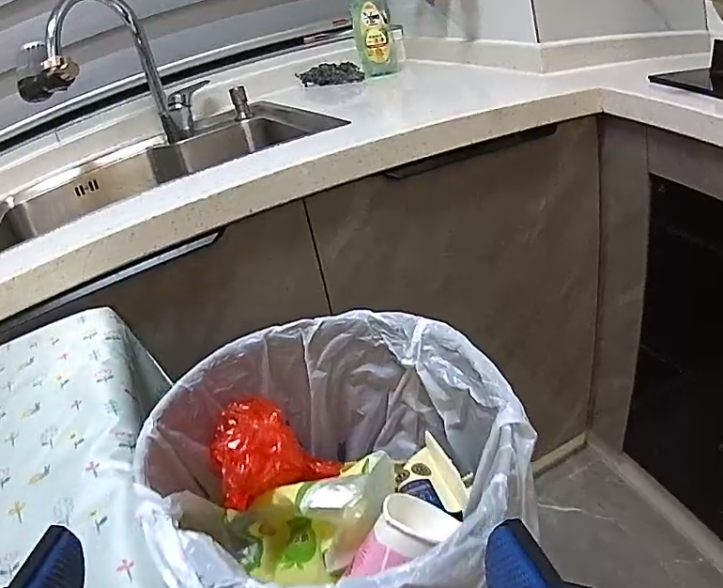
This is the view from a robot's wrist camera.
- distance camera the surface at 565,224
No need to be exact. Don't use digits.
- Nine hundred three millimetres.
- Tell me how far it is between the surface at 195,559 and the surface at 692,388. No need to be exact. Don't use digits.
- Eight hundred eighty-eight millimetres.
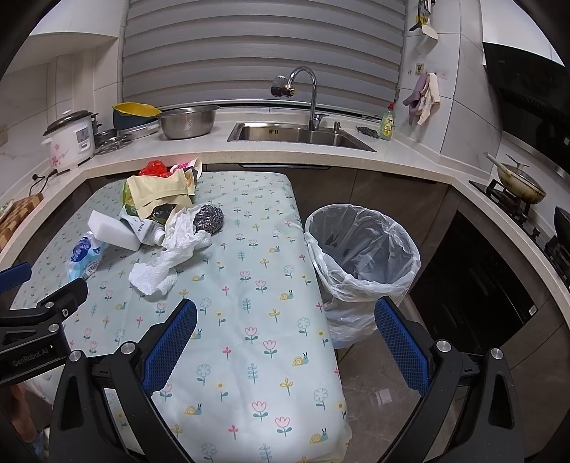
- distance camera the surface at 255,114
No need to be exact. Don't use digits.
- One thousand thirty-six millimetres.
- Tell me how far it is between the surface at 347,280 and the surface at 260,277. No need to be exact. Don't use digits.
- One hundred thirty-six millimetres.
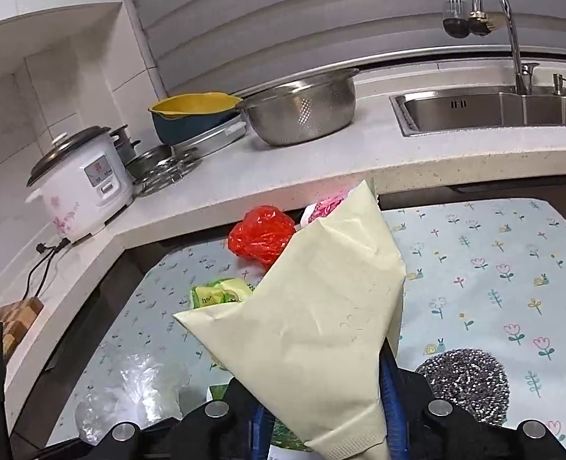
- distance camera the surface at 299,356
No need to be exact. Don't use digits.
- Eighty-nine millimetres.
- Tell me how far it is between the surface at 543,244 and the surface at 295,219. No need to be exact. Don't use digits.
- Three hundred thirty-nine millimetres.
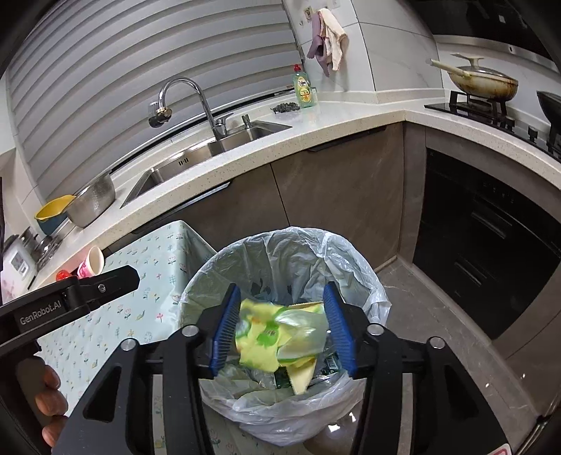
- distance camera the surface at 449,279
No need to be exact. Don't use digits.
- Seven hundred fourteen millimetres.
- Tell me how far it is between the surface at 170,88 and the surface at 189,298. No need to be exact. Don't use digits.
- One thousand one millimetres.
